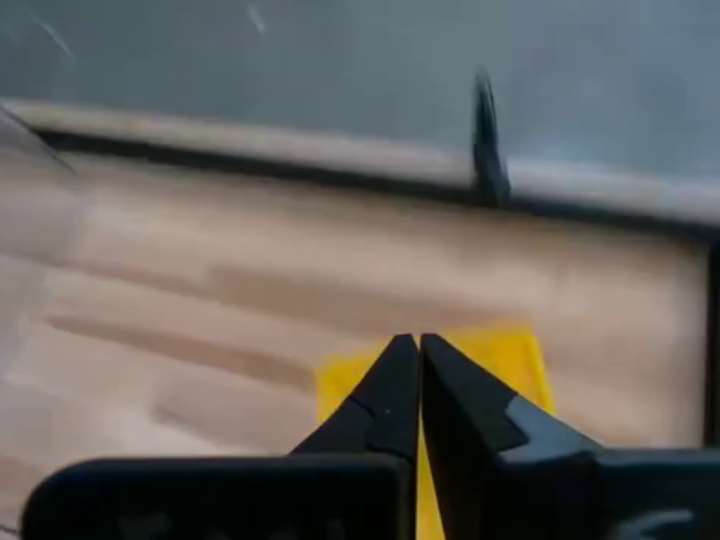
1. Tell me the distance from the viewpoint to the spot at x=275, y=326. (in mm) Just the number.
339
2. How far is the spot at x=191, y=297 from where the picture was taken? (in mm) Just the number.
358
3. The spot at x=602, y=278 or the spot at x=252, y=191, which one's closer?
spot at x=602, y=278
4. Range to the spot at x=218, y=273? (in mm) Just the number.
362
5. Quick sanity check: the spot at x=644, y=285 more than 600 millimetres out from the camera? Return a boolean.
False
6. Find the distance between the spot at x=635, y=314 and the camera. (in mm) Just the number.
300
